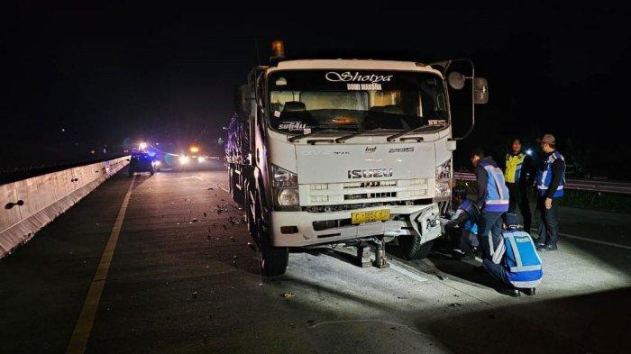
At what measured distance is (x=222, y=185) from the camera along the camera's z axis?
2036cm

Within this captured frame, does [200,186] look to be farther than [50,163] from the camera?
No

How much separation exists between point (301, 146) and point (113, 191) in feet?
49.8

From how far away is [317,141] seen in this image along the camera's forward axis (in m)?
5.59

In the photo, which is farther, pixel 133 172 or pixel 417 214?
pixel 133 172

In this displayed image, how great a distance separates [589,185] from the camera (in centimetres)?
1199

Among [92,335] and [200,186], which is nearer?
[92,335]

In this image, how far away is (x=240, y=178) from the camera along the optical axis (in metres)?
11.2

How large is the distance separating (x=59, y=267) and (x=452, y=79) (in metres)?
6.21

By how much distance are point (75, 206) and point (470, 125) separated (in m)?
12.0

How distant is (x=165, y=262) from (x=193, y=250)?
0.76 meters

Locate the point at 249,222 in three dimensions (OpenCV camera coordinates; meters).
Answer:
(-1.23, 0.86, 8.80)

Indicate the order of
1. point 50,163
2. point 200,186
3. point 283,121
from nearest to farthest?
1. point 283,121
2. point 200,186
3. point 50,163

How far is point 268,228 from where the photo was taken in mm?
5703

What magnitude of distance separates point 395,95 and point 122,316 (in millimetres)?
4161

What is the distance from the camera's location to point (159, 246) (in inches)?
326

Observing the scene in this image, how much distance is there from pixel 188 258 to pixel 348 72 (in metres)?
3.79

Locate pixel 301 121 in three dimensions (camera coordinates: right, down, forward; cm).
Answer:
(-17, -68, 577)

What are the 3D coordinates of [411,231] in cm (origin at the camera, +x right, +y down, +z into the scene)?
(122, 69, 602)

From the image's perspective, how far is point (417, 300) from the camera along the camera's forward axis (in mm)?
5191

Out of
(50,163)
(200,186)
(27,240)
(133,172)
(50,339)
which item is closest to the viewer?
(50,339)

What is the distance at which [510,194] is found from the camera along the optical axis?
28.9 ft

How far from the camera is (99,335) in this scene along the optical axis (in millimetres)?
4469
